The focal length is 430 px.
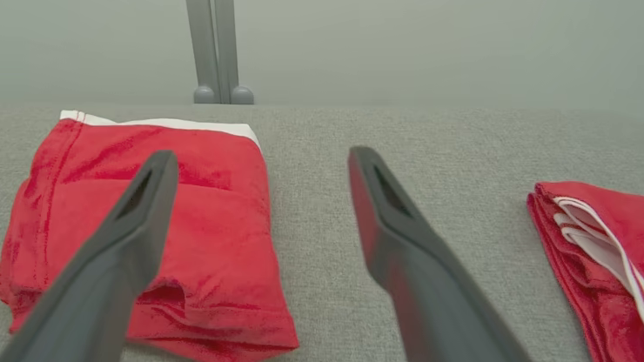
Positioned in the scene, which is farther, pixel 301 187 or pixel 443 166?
pixel 443 166

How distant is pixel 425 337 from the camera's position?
7.5cm

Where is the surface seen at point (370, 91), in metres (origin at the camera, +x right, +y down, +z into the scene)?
(0.081, -0.152, 0.748)

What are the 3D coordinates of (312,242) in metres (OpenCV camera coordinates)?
(-0.007, 0.040, 0.291)

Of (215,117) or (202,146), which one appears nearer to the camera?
(202,146)

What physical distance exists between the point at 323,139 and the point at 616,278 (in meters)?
0.219

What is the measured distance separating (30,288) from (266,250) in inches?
4.71

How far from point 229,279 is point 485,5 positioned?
0.616m

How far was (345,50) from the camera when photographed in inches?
27.47

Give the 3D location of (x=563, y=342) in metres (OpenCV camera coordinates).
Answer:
(0.124, 0.083, 0.257)

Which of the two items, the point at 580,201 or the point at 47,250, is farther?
the point at 580,201

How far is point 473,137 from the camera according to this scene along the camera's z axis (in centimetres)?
41.3

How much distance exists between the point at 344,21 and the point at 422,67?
0.151 metres

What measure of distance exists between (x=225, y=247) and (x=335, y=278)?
7.7 centimetres

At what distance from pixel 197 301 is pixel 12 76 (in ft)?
2.546

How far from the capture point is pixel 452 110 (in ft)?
1.498

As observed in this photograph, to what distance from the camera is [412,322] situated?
0.265 ft

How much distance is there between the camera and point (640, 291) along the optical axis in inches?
9.98

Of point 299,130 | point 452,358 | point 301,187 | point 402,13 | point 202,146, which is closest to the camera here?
point 452,358

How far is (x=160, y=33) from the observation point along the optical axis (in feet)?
2.194

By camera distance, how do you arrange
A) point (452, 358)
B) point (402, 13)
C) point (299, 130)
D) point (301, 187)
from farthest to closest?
point (402, 13) > point (299, 130) > point (301, 187) > point (452, 358)

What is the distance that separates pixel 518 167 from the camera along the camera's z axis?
377 mm

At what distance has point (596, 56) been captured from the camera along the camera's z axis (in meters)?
0.715
